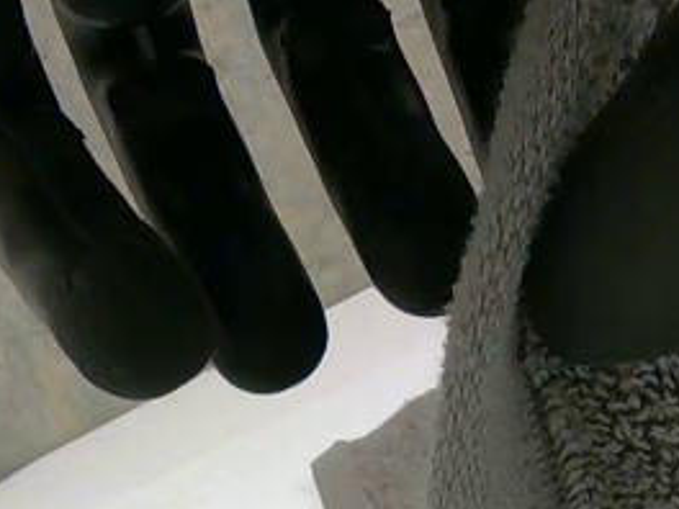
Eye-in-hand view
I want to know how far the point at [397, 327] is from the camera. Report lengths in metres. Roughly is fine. 0.57
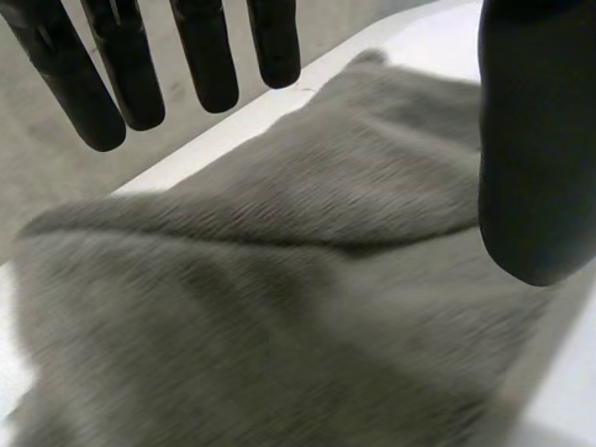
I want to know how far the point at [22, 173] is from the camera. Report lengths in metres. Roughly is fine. 0.56
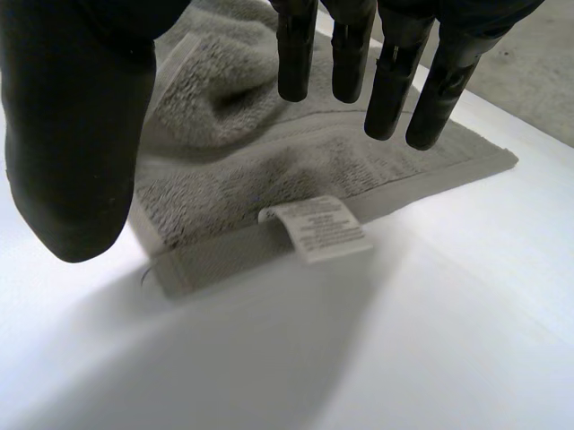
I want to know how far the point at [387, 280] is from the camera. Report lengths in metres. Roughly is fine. 0.19
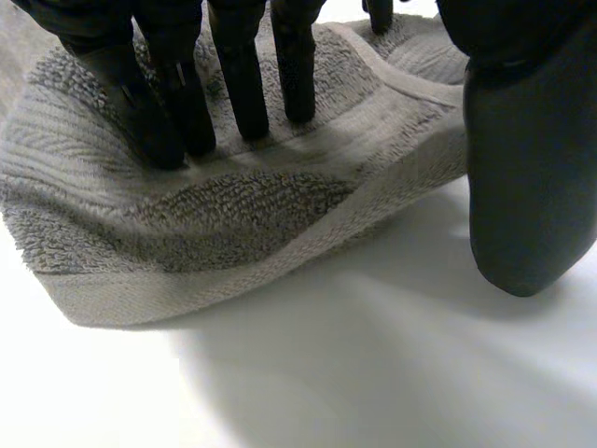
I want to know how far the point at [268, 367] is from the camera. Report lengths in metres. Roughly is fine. 0.20
